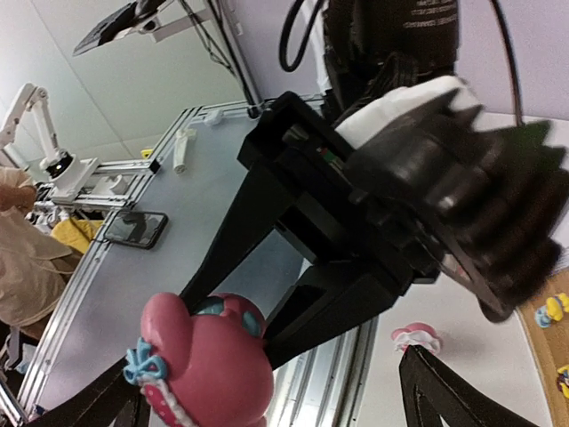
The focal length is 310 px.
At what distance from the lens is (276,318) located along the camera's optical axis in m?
0.139

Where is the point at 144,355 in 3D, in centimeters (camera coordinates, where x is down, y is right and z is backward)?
(3.9, -3.7, -7.2)

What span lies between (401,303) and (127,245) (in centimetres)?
50.5

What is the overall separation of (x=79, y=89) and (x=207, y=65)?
84.8 centimetres

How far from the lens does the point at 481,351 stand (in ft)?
0.921

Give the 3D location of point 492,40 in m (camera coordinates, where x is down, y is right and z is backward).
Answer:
(-0.321, 0.397, -0.405)

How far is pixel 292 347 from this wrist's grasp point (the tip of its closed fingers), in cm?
2.0

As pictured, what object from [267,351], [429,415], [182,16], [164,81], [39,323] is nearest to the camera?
[429,415]

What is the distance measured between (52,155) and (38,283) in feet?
1.225

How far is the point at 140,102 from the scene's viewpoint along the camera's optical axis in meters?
1.297

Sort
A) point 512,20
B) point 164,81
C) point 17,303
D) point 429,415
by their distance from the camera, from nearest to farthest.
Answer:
point 429,415 → point 512,20 → point 17,303 → point 164,81

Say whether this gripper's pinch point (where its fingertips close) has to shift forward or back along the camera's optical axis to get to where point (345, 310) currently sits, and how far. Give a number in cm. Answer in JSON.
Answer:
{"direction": "forward", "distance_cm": 1.8}

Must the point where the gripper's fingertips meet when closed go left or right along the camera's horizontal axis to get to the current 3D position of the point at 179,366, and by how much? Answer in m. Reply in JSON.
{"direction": "left", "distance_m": 0.026}

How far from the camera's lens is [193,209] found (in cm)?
57.1

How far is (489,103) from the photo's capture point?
0.505 m

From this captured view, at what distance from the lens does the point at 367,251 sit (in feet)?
0.368

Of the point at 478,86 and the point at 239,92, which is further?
the point at 239,92

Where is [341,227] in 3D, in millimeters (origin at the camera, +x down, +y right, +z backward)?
(5, 23, -111)

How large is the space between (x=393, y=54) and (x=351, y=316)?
116mm

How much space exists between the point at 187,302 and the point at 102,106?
1673 mm

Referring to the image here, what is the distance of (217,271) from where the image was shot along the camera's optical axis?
10.8 centimetres

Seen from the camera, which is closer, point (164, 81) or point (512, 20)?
point (512, 20)

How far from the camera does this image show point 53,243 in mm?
768

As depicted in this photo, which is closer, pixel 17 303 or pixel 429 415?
pixel 429 415

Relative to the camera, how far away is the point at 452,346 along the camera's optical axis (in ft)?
0.983

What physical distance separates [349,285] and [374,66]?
0.345 ft

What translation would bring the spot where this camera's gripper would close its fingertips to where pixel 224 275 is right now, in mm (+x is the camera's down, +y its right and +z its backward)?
(-30, -19, -15)
